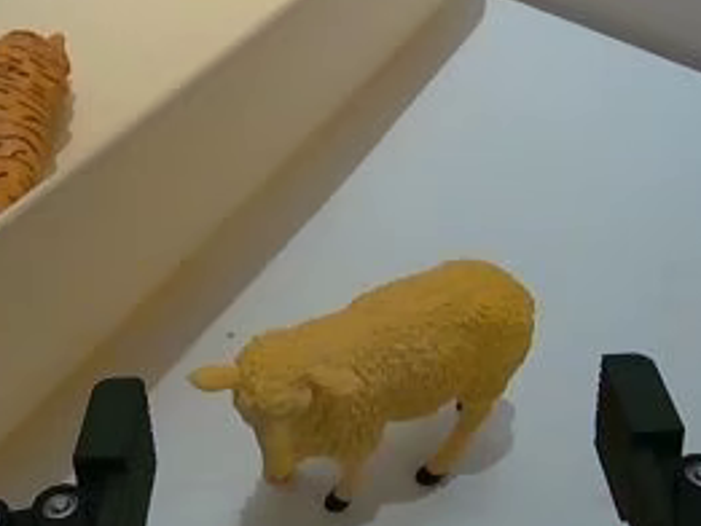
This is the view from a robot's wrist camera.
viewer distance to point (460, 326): 228mm.
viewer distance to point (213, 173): 265mm.
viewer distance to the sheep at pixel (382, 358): 216mm.
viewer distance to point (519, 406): 285mm.
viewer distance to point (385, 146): 352mm.
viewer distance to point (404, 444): 265mm.
